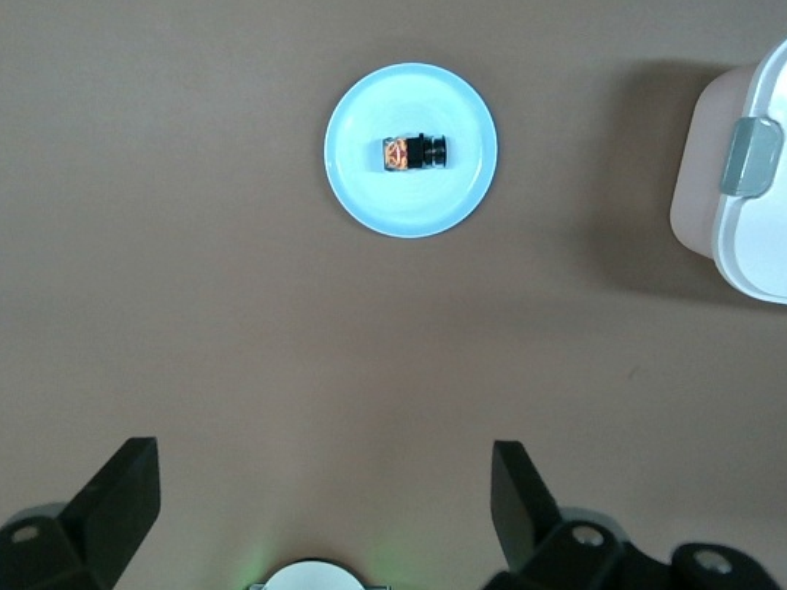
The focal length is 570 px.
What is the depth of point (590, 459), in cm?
69.2
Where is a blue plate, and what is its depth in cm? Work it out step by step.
Position in the image: (368, 194)
Endpoints: (411, 63), (411, 237)
Apparent size = 237 - 63 = 174 px
True size ≈ 18.5 cm
Depth = focal length × true size / apparent size = 570 × 18.5 / 174 = 60.6 cm
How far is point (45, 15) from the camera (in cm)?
60.7
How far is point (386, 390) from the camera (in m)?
0.68
